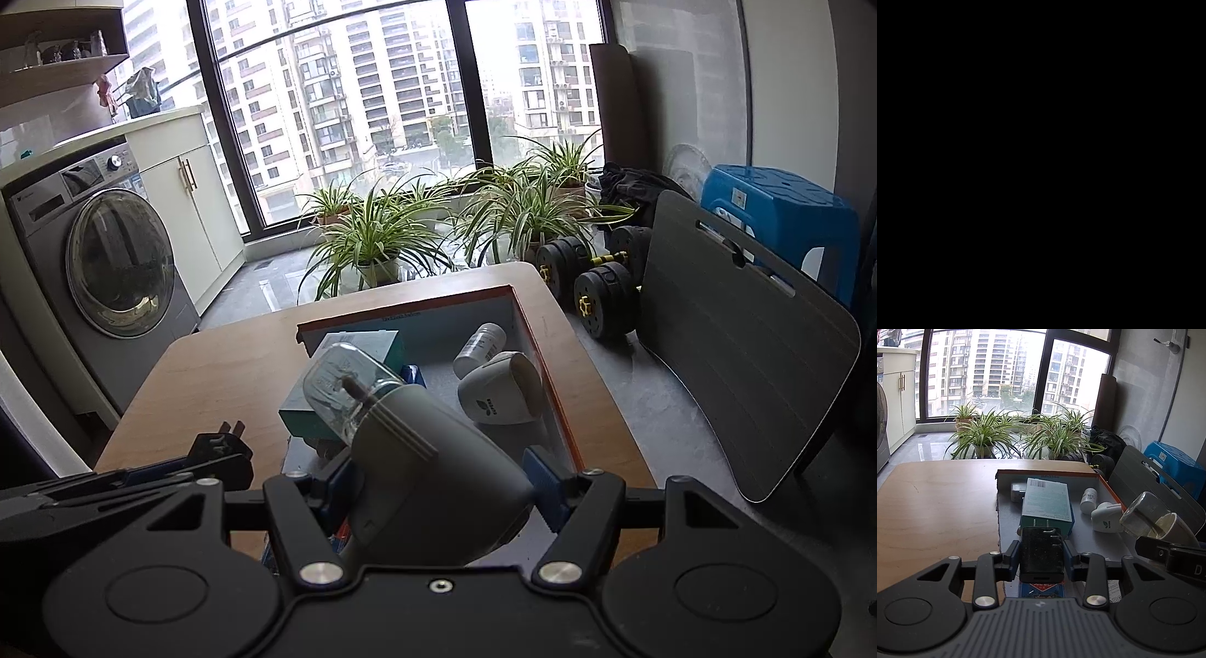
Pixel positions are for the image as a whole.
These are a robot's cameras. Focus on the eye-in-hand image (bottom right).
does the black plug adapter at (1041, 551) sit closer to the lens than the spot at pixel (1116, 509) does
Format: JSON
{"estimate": true}
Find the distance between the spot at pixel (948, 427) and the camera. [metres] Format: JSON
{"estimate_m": 1.593}
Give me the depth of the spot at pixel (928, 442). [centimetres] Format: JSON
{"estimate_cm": 138.5}
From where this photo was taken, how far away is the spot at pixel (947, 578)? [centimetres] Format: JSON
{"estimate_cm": 6.9}
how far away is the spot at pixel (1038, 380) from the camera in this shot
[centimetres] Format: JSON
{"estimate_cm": 158.1}
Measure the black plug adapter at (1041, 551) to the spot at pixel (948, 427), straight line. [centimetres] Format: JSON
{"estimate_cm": 184.3}
